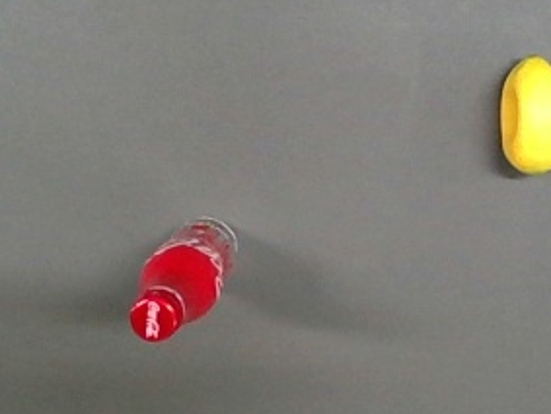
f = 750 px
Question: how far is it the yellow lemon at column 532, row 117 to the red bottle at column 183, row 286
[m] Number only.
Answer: 0.276

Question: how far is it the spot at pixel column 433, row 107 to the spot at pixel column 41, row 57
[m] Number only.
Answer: 0.305

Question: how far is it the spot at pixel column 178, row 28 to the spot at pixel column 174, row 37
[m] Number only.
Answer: 0.008

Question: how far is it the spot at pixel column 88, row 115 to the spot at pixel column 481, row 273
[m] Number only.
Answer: 0.336

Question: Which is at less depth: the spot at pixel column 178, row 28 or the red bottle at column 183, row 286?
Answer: red bottle at column 183, row 286

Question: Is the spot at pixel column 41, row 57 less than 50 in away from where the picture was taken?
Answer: yes

